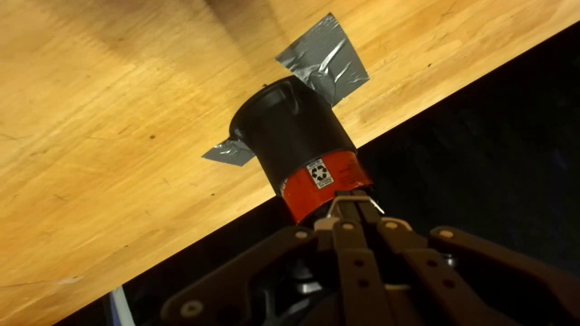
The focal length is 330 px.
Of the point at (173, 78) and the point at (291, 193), the point at (291, 193) is higher.
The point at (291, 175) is 7cm above the work surface.
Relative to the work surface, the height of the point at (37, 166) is 0cm.
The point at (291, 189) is 8cm above the work surface.
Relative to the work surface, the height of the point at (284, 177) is 7cm.
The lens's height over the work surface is 14cm.
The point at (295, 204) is 9cm above the work surface.
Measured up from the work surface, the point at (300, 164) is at 6cm.
